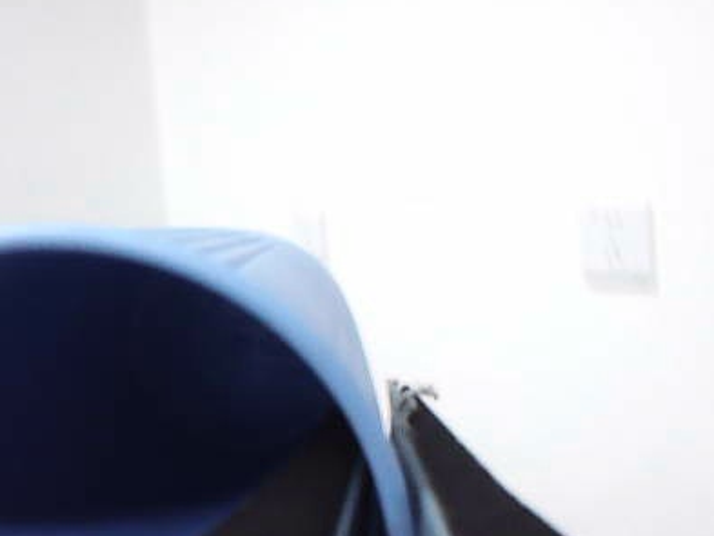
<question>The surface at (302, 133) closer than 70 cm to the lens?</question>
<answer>No</answer>
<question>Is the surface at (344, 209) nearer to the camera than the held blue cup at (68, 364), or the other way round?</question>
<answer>the held blue cup at (68, 364)</answer>
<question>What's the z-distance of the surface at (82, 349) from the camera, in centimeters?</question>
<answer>17.5 cm from the camera.</answer>
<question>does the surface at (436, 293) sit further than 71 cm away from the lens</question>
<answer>Yes</answer>
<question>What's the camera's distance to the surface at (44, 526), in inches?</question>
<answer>Roughly 6.2 in.</answer>
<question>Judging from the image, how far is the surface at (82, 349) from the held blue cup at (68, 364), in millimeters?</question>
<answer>About 5 mm apart.</answer>
